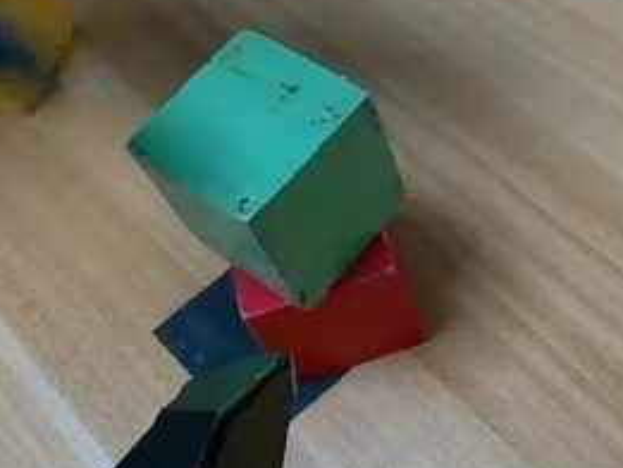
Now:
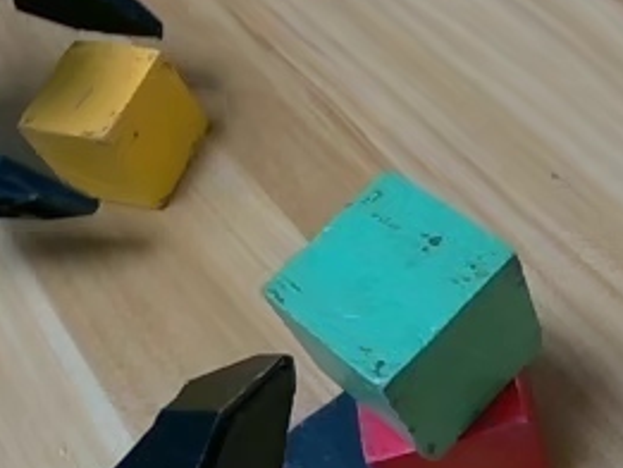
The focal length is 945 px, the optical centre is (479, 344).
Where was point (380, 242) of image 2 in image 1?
[241, 95]
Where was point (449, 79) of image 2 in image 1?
out of view
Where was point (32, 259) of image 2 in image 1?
out of view
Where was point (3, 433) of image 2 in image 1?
out of view
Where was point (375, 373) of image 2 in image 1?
[239, 212]
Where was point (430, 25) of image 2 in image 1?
out of view
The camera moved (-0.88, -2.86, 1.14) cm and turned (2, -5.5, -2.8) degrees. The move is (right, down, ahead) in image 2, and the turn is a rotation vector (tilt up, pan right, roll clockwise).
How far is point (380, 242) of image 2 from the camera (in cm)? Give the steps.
In image 1: (241, 95)
Lens distortion: small
Corrected for the turn = (241, 95) rotated by (-2, 5.5, 2.8) degrees = (348, 125)
Parallax in y = 125 - 242 = -117 px
Pixels from centre = 125 - 344 = -219 px
Depth = (focal length · move down - pixels from centre · move ahead) / parallax = (945 · (-2.86) - (-219) · 1.14) / (-117) = (-2702.7 - (-249.66)) / (-117) = -2453.04 / (-117) = 21.0 cm
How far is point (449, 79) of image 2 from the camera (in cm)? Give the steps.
In image 1: out of view, so can't triangulate
Depth ≈ 33.4 cm
